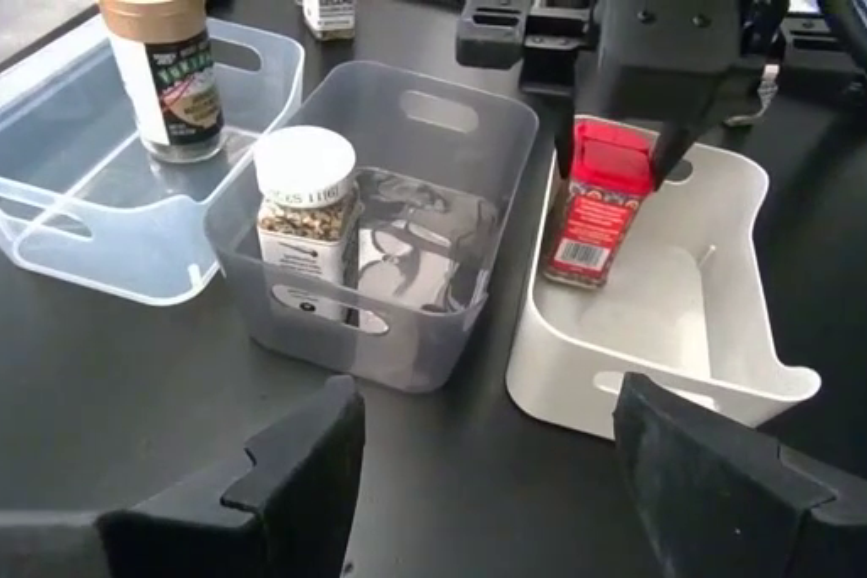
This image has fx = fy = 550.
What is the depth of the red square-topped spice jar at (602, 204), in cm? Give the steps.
Physical size ≈ 4.2 cm
Opposite edges: (566, 197), (637, 212)
Apparent size = √((637 - 566)² + (212 - 197)²) = 73 px
Depth = focal length · physical size / apparent size = 550 · 4.2 / 73 = 31.6 cm
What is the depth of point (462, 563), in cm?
26.6
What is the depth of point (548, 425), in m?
0.318
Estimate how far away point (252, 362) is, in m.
0.319
